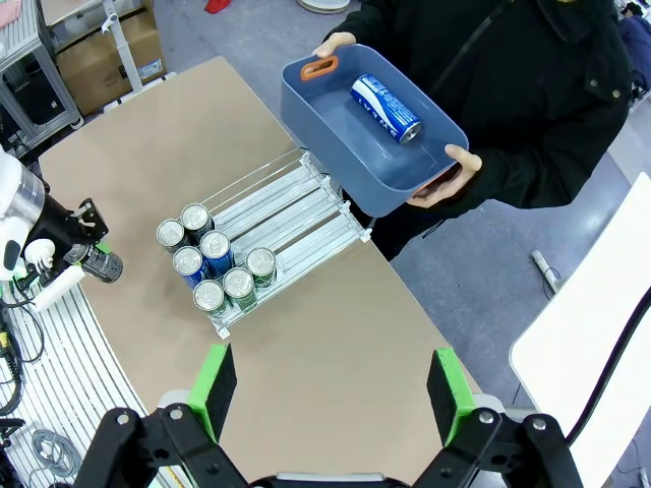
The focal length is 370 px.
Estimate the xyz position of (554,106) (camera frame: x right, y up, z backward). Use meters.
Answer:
(0.394, 0.252, -0.502)

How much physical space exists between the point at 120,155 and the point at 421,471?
100.7cm

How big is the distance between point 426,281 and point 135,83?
190.6cm

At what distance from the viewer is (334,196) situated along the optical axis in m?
0.818

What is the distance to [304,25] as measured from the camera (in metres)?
2.170

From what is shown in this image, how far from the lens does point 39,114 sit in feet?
4.882

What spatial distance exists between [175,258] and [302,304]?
0.901 feet

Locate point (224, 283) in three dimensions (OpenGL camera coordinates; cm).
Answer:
(-16.5, -4.9, -59.1)

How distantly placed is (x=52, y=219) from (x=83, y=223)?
7.6 cm

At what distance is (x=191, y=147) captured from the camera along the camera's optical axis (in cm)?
81.6

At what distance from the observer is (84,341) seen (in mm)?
760

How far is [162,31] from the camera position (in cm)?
202.3

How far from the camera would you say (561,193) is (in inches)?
23.68

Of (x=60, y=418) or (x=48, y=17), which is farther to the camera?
(x=48, y=17)

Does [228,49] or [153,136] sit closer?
[153,136]

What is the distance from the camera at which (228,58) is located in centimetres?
199.3

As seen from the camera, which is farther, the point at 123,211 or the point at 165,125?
the point at 165,125

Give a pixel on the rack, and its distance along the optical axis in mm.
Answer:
[296,198], 806 mm
